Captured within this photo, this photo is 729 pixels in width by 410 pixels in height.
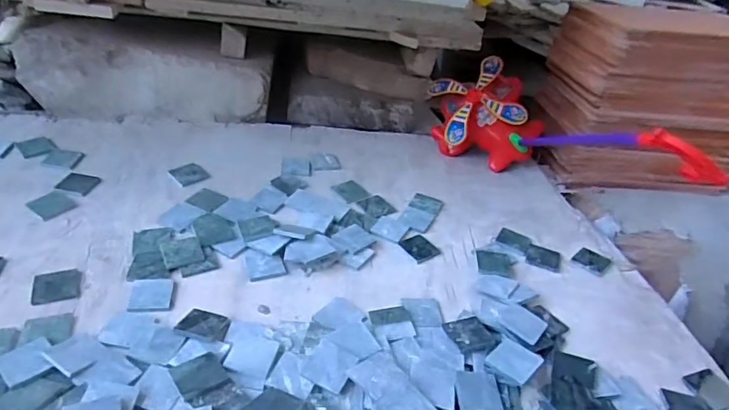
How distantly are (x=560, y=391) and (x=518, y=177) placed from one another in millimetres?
511

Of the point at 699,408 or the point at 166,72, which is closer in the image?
the point at 699,408

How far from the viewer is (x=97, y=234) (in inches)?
29.44

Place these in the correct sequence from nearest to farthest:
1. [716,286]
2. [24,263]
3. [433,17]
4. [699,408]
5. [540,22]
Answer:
[699,408]
[24,263]
[433,17]
[716,286]
[540,22]

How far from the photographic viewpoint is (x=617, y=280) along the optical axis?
0.779m

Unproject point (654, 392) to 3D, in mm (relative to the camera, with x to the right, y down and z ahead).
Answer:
(340, 220, 600)

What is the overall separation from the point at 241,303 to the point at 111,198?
0.315 m

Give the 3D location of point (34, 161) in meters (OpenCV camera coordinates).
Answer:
(-0.556, -0.073, 0.864)

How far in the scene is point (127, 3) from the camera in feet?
2.989

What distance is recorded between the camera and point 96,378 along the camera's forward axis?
0.549 metres

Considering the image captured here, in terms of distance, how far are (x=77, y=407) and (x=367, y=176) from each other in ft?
1.905

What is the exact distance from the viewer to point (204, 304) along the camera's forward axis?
2.162 feet

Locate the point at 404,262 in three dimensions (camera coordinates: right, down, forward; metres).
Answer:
(0.058, 0.085, 0.753)

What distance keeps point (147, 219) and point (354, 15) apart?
20.19 inches

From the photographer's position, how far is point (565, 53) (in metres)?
1.048

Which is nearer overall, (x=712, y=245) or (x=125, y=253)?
(x=125, y=253)

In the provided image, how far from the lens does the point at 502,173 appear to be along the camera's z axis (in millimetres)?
1012

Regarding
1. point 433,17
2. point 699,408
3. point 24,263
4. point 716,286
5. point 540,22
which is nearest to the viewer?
point 699,408

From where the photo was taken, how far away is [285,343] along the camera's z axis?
609 millimetres

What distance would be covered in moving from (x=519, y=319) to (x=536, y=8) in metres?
0.883

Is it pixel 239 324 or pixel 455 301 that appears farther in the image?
pixel 455 301

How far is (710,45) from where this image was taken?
0.874 meters

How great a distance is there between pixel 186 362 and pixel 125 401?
7.3cm
